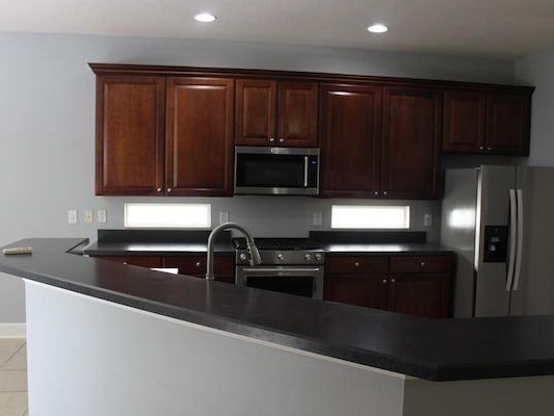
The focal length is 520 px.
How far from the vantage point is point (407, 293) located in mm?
4445

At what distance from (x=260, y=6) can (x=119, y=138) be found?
62.3 inches

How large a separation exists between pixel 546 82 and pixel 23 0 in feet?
14.2

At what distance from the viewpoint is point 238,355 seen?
1.57 meters

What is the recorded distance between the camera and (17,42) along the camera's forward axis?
4485 mm

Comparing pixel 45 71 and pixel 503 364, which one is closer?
pixel 503 364

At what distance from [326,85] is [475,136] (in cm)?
146

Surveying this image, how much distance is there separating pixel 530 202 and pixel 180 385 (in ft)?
11.6

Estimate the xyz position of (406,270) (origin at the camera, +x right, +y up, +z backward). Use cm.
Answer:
(111, -54, -442)

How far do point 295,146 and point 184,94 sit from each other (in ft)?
3.37

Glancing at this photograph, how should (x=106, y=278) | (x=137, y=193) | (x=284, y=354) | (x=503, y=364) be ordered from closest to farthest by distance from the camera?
(x=503, y=364)
(x=284, y=354)
(x=106, y=278)
(x=137, y=193)

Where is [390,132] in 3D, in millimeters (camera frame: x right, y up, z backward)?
(1008, 670, -4634)

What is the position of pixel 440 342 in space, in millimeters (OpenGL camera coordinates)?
(390, -322, -1241)

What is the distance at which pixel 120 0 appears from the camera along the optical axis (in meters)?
3.61

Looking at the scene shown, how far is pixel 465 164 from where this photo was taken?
16.5 ft

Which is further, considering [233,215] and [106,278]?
[233,215]

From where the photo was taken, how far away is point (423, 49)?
479 centimetres

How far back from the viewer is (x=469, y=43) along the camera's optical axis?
14.9 feet

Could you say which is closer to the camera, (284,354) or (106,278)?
(284,354)

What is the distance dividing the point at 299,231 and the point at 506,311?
189 centimetres

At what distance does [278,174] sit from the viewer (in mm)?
4459

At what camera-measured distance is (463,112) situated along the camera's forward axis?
4724mm

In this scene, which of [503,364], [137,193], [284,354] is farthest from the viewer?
[137,193]
